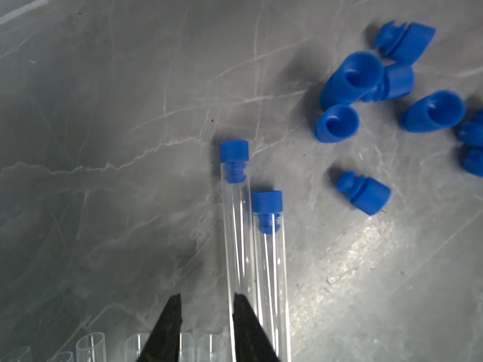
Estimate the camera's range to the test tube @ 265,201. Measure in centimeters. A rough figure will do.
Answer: Looks like 11 centimeters.
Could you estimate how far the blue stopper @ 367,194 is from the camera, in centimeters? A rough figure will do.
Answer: Roughly 11 centimeters.
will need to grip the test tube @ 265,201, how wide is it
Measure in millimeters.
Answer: Around 16 millimeters across.
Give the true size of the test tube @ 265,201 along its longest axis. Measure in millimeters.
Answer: I'd put the test tube @ 265,201 at 63 millimeters.
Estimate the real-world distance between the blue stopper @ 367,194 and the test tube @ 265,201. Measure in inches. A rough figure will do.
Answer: Close to 2 inches.
